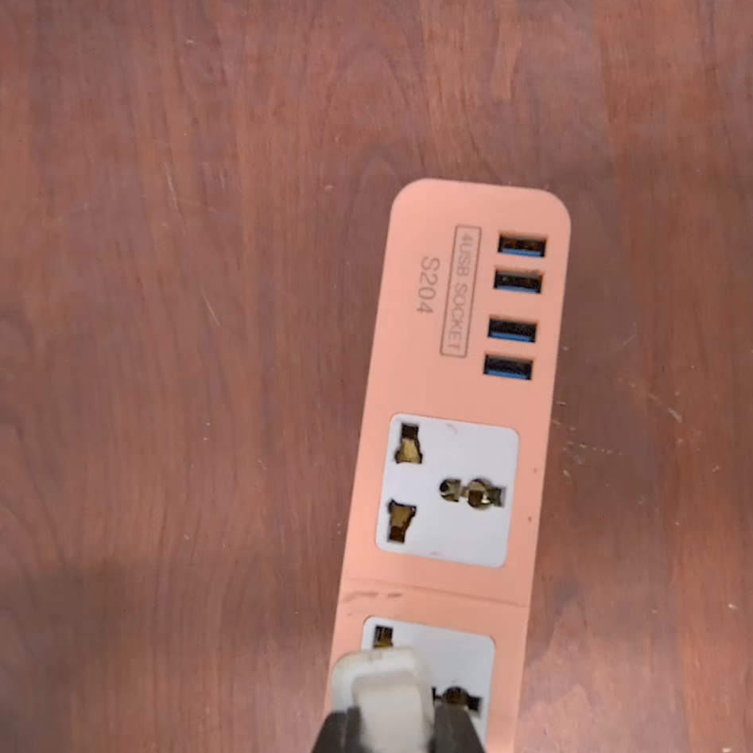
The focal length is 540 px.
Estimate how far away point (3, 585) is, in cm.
18.3
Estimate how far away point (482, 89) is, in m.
0.194
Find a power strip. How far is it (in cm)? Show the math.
Pixel: (476, 251)
Endpoints: (355, 469), (541, 491)
Apparent size = sqrt((541 - 355)**2 + (491 - 469)**2) = 187 px
Real size ~ 5.5 cm
Distance = focal length * real size / apparent size = 540 * 5.5 / 187 = 15.9 cm
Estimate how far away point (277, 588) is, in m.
0.176
